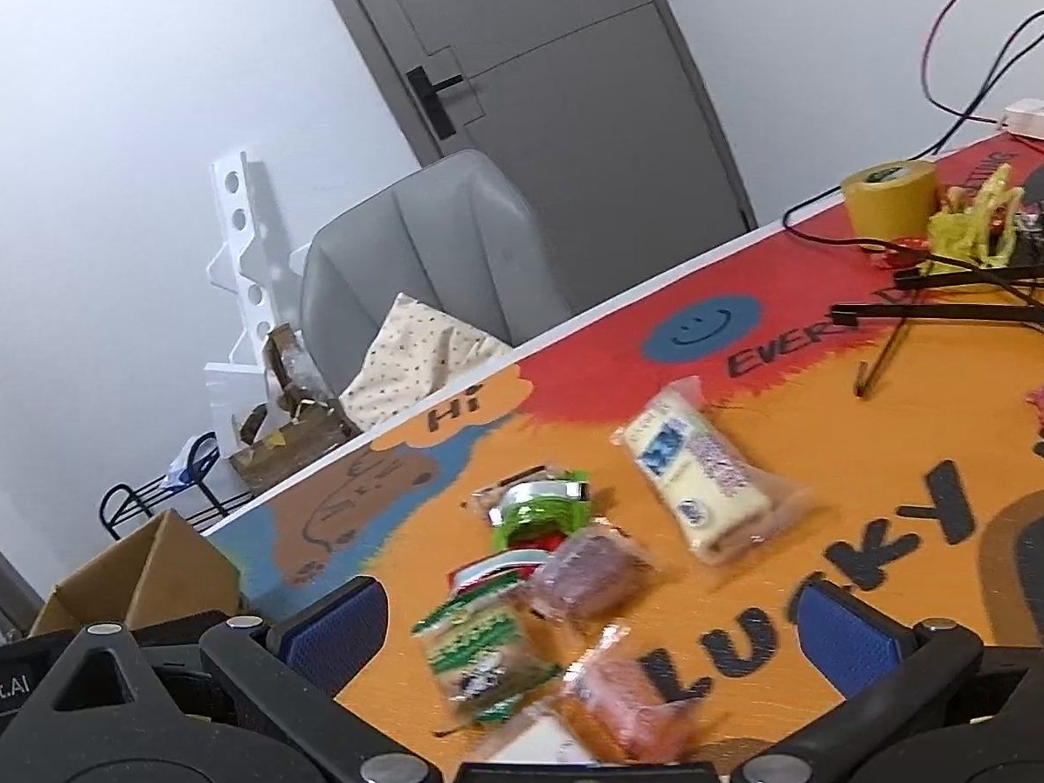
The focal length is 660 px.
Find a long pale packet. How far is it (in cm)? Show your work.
Position in the image: (701, 475)
Edge pixels: (668, 510), (734, 446)
Size in the image = sqrt((734 - 668)^2 + (510 - 446)^2) = 92 px
True size ≈ 4.4 cm
Distance from the camera = focal length * true size / size in the image = 660 * 4.4 / 92 = 31.6 cm
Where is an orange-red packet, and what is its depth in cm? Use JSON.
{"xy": [631, 711], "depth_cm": 22.5}
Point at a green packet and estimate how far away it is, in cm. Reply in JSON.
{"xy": [543, 515], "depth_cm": 34.5}
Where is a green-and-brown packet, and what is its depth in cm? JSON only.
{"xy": [487, 650], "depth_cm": 27.9}
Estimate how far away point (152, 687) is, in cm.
6.4
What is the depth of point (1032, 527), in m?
0.225
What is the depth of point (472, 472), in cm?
46.2
